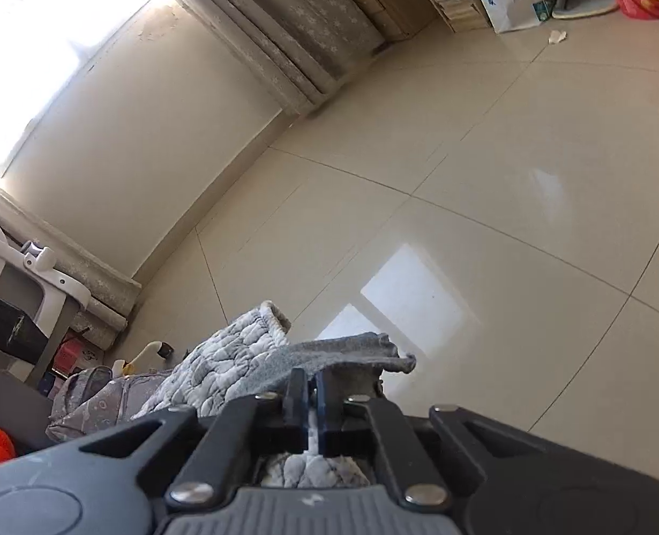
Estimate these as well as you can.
Input: Which is at a greater distance from the camera, the point at (187, 35) or the floor at (494, 184)?
a) the floor at (494, 184)
b) the point at (187, 35)
Output: b
Input: Find the depth of the point at (359, 284).
a) 3 feet
b) 5 feet
c) 2 feet
d) 1 foot
Output: a
Input: Verify: the point at (212, 368) has smaller depth from the camera than the point at (202, 210).
a) Yes
b) No
Output: a
Input: What's the length of the vector from the point at (28, 54) to the floor at (494, 184)?
a) 7 feet
b) 4 feet
Output: a
Input: Range to the point at (28, 54)?
a) 5 feet
b) 9 feet
Output: a
Input: Range to the point at (301, 99)?
a) 6 feet
b) 3 feet
Output: a
Input: How far back from the lens is the point at (440, 63)?
a) 3 feet
b) 11 feet
c) 7 feet
d) 4 feet
Output: d
